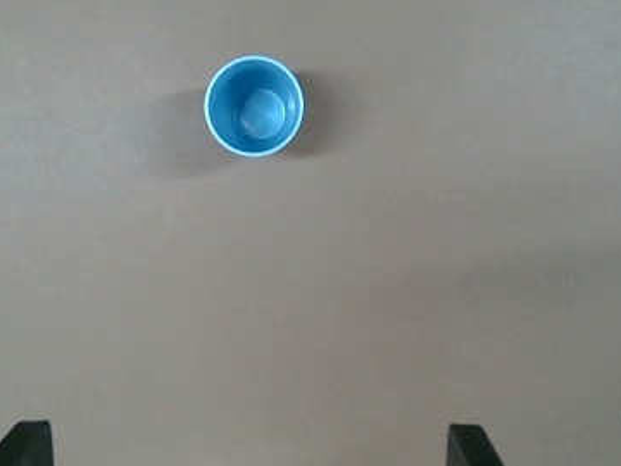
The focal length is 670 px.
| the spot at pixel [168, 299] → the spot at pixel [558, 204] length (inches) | 14.9 |
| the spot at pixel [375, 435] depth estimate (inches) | 25.7 |
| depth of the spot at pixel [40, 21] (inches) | 23.5 |
